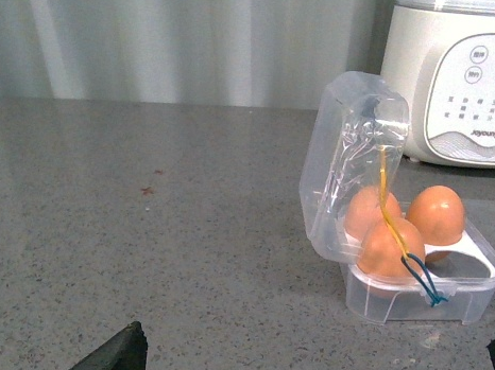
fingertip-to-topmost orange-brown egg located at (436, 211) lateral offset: Right 10 centimeters
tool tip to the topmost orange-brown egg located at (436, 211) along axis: 18 centimeters
